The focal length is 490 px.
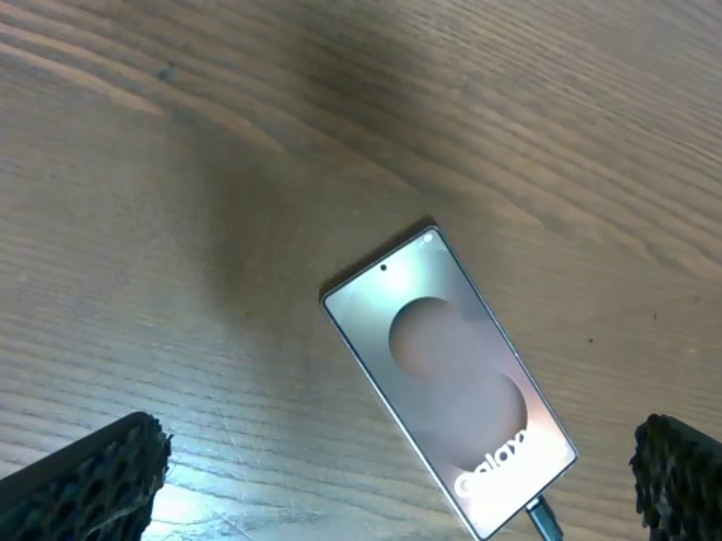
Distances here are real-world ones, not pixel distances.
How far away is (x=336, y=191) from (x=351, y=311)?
6.7 centimetres

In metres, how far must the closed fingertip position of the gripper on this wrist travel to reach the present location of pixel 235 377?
0.172

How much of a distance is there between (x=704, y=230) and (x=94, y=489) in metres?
0.380

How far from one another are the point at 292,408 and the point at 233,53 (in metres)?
0.191

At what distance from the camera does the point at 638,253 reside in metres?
0.310

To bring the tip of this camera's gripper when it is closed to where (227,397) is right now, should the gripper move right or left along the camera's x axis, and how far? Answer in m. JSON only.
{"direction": "left", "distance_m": 0.073}

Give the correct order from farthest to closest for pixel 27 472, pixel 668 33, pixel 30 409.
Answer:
pixel 668 33 → pixel 30 409 → pixel 27 472

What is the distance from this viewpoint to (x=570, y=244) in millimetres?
299

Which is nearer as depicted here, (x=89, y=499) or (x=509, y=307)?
(x=89, y=499)

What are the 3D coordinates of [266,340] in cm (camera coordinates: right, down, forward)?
(-4.8, 3.6, 25.6)

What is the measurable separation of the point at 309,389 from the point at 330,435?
0.026 meters

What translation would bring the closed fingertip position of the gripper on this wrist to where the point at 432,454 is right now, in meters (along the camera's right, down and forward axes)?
(0.031, 0.065, 0.164)

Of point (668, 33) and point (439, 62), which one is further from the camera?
point (668, 33)

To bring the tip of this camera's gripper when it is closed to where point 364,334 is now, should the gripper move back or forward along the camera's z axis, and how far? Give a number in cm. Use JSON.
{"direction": "forward", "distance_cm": 16.3}

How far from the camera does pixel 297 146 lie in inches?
10.62

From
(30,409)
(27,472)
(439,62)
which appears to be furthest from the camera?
(439,62)

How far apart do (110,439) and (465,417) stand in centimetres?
21.1

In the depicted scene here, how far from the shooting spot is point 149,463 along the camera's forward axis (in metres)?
0.097

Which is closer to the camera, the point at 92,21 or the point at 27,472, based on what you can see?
the point at 27,472

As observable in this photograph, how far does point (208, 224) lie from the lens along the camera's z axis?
0.840 ft

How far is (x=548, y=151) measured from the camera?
30.3cm

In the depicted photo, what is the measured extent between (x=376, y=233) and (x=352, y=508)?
14.7 centimetres

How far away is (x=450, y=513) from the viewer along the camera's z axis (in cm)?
26.5

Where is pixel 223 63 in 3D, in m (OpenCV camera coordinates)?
(-0.073, -0.110, 0.267)

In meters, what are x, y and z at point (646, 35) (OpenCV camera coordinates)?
(0.204, -0.169, 0.331)

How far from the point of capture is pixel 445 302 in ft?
0.877

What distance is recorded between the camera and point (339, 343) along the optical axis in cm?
26.3
